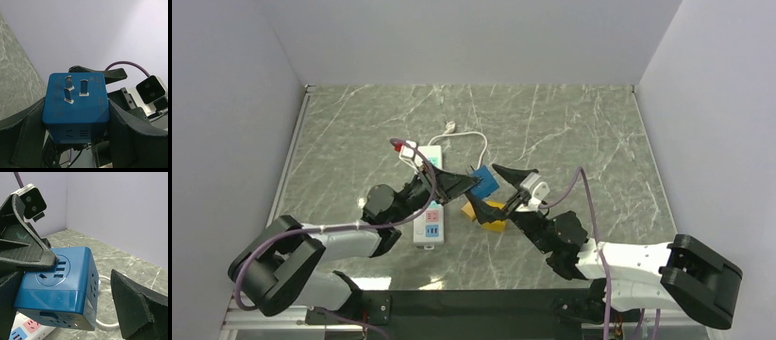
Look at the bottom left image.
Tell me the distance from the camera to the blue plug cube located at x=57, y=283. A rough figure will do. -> About 12 cm.
